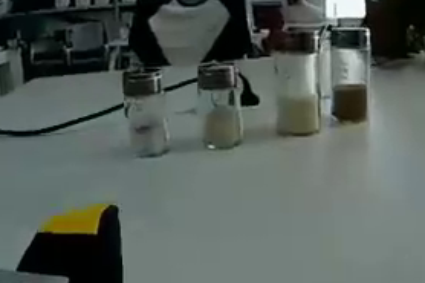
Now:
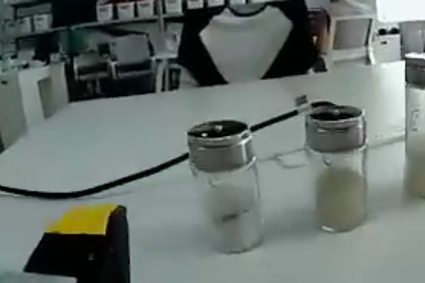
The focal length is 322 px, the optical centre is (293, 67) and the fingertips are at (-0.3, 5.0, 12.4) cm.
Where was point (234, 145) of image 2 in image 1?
[149, 78]
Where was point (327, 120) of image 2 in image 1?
[212, 69]
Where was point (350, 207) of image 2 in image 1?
[228, 133]
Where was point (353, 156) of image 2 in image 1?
[228, 94]
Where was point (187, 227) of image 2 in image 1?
[117, 145]
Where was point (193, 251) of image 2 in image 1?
[119, 158]
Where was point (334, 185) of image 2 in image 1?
[217, 118]
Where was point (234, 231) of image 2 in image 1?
[146, 140]
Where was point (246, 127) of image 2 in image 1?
[159, 70]
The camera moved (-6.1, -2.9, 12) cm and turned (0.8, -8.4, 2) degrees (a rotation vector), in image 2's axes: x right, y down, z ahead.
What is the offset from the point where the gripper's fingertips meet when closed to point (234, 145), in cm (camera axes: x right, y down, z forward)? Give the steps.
Match in image 1: (149, 78)
Lens distortion: large, but it has little effect on this depth
With the camera's turn undone = (149, 78) rotated by (-0.8, 8.4, -2) degrees = (203, 86)
Shift in y = 86 - 145 = -59 px
Pixels from centre = 86 - 67 = 19 px
Depth = (focal length · move down - pixels from centre · move ahead) / shift = (322 · (-2.9) - 19 · 12) / (-59) = (-933.8 - 228) / (-59) = -1161.8 / (-59) = 19.7 cm
Right of the camera ≈ -3.7 cm
Down from the camera ≈ 4.9 cm
From the fingertips = (right, down, depth) - fingertips = (-3.7, 4.9, 19.7) - (-0.3, 5.0, 12.4) = (-3.4, -0.1, 7.3) cm
Between the fingers? no
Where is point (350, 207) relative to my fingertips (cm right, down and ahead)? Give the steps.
Match in image 1: (228, 133)
Lens distortion: too large to triangulate
Estimated depth ≈ 21.7 cm
Right of the camera ≈ 4.2 cm
Down from the camera ≈ 10.2 cm
From the fingertips = (right, down, depth) - fingertips = (4.2, 10.2, 21.7) - (-0.3, 5.0, 12.4) = (4.5, 5.2, 9.3) cm
Between the fingers? no
